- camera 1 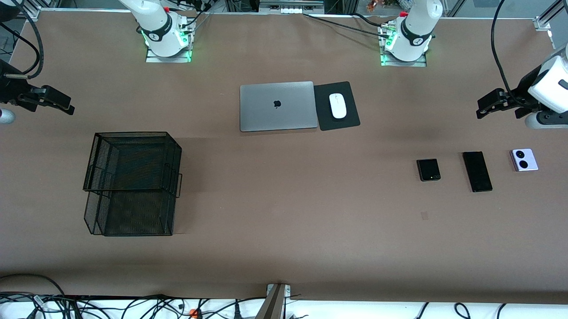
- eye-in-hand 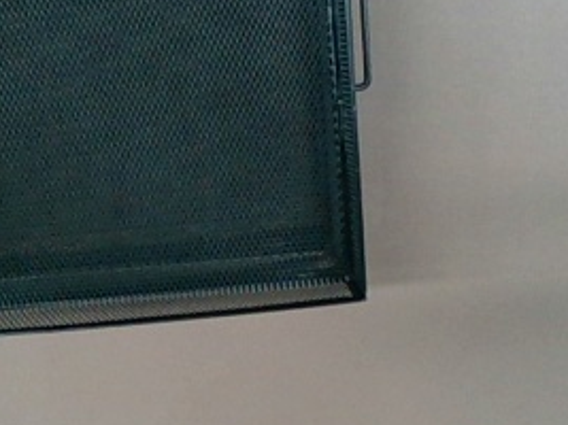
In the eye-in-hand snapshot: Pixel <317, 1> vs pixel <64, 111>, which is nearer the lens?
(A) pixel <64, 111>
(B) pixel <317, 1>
B
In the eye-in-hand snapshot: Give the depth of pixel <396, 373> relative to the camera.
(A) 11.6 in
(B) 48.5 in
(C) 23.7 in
C
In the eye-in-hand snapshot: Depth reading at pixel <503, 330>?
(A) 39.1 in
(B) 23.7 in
B
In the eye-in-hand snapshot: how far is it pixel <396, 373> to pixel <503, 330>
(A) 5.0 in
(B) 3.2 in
B
